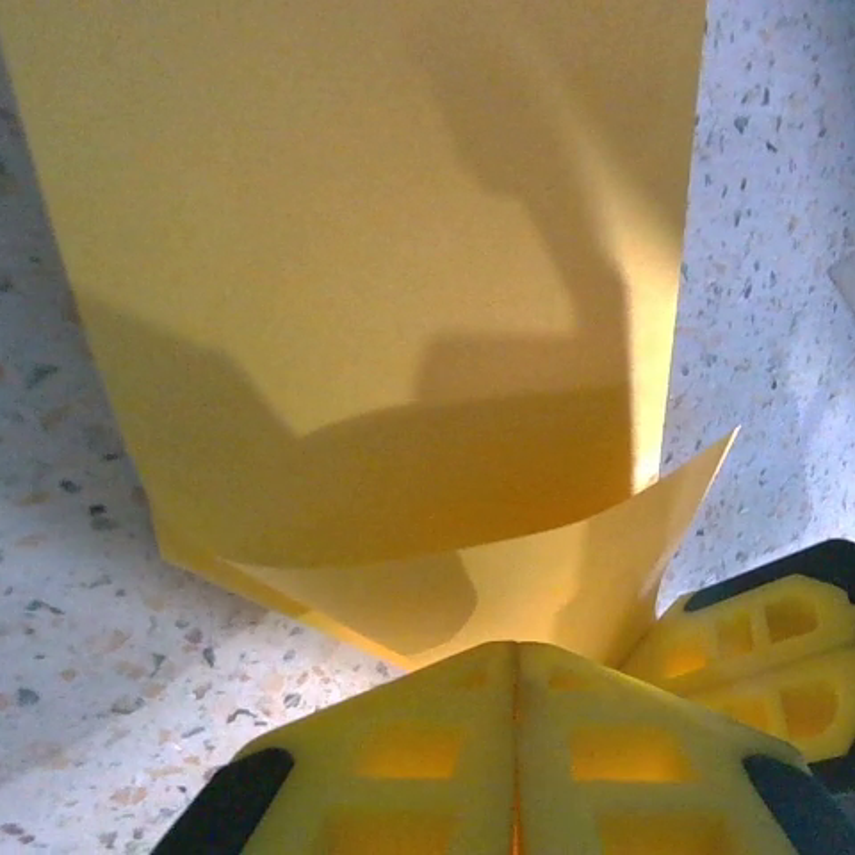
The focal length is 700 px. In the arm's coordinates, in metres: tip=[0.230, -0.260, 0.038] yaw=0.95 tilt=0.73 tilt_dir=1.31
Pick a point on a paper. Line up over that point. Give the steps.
Paper: at (369, 232)
Where the gripper would land: (422, 615)
Offset right in the picture: about -0.005 m
Offset up in the picture: about 0.059 m
Picture right, in the arm's axes = (cos(yaw), sin(yaw)) = (cos(0.95), sin(0.95)) = (0.582, 0.813)
Picture up, in the arm's axes = (-sin(yaw), cos(yaw)) = (-0.813, 0.582)
Move = offset right * picture right + offset up * picture up = -0.005 * (0.582, 0.813) + 0.059 * (-0.813, 0.582) = (-0.051, 0.030) m
Target = tip + move = (0.230, -0.260) + (-0.051, 0.030) = (0.179, -0.230) m
Length of the move = sqrt((-0.051)^2 + 0.030^2) = 0.059 m
Lined up already (within 0.02 m)? 0.059 >= 0.02, so no
